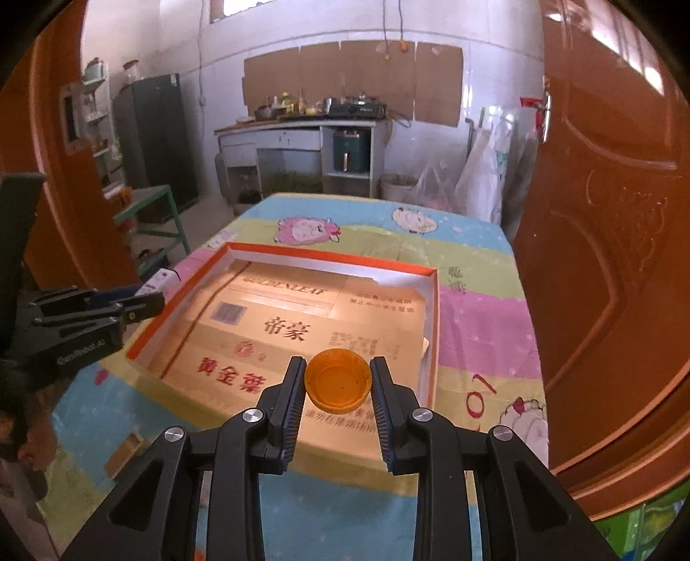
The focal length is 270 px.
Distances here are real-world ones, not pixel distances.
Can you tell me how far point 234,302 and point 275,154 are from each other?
6.079 ft

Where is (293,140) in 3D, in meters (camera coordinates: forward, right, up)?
(1.476, -0.301, 0.986)

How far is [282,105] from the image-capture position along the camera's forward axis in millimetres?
1695

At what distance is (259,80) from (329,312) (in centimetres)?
238.8

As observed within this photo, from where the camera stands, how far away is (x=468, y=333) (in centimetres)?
27.0

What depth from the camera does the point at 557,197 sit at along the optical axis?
1.752 feet

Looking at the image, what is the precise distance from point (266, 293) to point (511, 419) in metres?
0.30

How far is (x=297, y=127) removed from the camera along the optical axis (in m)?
1.42

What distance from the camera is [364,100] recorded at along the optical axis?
1271mm

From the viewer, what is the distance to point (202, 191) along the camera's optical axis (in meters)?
2.54

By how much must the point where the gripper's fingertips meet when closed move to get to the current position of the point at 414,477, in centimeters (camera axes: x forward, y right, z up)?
(3.3, 5.5, -10.2)

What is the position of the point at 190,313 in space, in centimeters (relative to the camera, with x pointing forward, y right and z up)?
(29.3, -18.5, -2.3)

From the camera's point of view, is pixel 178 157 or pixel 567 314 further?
pixel 178 157

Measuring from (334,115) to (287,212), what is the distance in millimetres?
1196

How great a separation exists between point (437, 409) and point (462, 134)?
1.97 meters

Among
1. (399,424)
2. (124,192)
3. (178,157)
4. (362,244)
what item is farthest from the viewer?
(178,157)

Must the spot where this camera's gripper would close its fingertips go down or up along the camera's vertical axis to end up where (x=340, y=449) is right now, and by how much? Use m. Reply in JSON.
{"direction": "down", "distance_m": 0.084}

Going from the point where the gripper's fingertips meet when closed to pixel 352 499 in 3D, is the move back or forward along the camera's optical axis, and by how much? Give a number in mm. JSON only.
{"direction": "forward", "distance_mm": 23}

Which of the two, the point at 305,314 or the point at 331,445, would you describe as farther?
the point at 305,314

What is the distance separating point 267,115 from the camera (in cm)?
146.8

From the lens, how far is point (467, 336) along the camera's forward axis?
0.876 ft

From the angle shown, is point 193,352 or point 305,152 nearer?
point 193,352

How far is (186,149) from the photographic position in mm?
2106

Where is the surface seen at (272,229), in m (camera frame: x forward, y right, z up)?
(0.459, -0.121, 0.118)

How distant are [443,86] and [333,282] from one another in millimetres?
1902

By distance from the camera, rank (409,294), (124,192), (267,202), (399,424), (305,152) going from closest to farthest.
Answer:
(399,424), (409,294), (267,202), (124,192), (305,152)

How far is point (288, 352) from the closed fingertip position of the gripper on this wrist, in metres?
0.13
